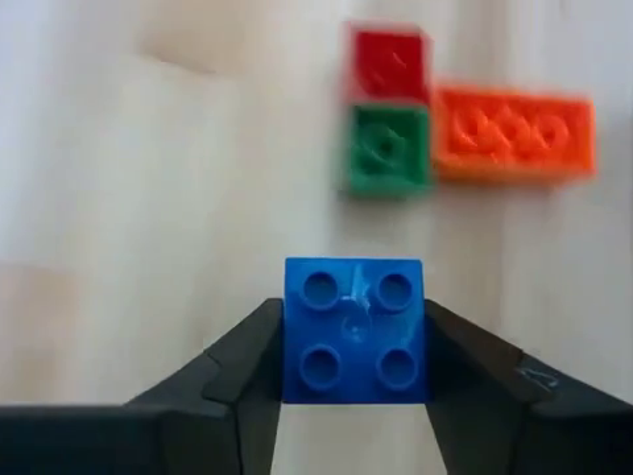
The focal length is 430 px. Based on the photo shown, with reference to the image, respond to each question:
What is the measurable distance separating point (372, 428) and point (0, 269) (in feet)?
0.50

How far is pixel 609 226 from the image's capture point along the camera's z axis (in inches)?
7.26

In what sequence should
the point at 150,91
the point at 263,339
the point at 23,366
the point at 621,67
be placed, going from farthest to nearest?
the point at 621,67, the point at 150,91, the point at 23,366, the point at 263,339

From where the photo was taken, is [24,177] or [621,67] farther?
[621,67]

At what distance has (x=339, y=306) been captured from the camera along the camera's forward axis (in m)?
0.10

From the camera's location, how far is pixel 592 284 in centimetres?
18.0

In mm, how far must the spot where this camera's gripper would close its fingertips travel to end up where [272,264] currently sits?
66

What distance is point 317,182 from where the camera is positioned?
6.91 inches

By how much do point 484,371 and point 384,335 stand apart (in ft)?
0.09

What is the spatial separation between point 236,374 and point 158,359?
0.349ft

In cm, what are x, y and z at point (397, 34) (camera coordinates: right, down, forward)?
(3.1, -7.8, 16.5)

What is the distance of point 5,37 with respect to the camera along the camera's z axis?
173 millimetres

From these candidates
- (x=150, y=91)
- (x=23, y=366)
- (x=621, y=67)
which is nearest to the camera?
(x=23, y=366)

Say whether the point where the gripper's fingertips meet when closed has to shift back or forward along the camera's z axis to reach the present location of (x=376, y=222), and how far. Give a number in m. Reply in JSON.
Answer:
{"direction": "forward", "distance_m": 0.066}

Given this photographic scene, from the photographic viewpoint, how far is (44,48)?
174 millimetres

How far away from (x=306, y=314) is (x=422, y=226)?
0.318 ft

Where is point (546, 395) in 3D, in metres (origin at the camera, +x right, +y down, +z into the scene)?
(0.033, 0.022, 0.060)

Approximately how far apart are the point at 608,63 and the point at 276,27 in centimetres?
15.3

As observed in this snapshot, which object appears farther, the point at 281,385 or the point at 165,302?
the point at 165,302

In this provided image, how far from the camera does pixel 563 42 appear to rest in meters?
0.20

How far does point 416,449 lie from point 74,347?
0.14m

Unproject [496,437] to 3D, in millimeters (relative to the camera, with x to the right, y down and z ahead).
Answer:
(28, 31, 65)

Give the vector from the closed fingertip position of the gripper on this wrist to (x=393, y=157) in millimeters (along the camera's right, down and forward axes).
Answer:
(19, -49, 48)

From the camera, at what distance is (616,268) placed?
7.15 inches

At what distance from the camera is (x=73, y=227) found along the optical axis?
0.16 meters

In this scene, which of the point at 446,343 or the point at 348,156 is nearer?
the point at 446,343

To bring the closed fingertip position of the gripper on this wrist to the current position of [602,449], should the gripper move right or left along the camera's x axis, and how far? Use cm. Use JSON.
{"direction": "right", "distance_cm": 2.1}
